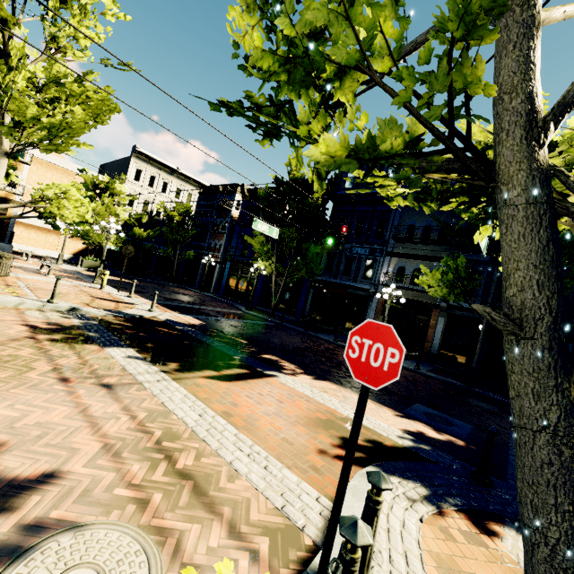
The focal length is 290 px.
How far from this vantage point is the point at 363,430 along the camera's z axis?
212 inches

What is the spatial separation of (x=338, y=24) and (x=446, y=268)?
12.6 m

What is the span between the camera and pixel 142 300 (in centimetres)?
1448

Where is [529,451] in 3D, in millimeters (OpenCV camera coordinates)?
(1047, 710, 1238)

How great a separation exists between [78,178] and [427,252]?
104 ft

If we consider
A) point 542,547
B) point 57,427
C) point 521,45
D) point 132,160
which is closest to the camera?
point 542,547

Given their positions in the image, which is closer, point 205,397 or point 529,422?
point 529,422

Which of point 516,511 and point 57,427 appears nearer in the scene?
point 57,427

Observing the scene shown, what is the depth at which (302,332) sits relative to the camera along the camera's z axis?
1669 cm

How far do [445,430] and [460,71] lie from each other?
7199 mm

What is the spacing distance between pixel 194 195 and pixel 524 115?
4083 centimetres

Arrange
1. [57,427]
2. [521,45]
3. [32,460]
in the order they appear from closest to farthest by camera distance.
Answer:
[521,45] → [32,460] → [57,427]

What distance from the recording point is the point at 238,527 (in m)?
2.64

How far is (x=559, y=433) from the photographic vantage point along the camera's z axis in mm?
1173

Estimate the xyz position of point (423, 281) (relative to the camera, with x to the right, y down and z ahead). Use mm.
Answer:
(6359, -271, 13344)

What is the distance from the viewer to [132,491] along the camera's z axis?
275cm

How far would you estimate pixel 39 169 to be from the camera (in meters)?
25.6

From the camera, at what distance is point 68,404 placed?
394 centimetres

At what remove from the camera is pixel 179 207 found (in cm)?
2677

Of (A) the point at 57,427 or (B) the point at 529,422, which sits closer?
(B) the point at 529,422

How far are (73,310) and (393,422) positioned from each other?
967 centimetres

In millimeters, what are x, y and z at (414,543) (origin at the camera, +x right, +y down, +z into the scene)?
(1279, 2572, 2873)

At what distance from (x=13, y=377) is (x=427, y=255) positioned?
18686 millimetres
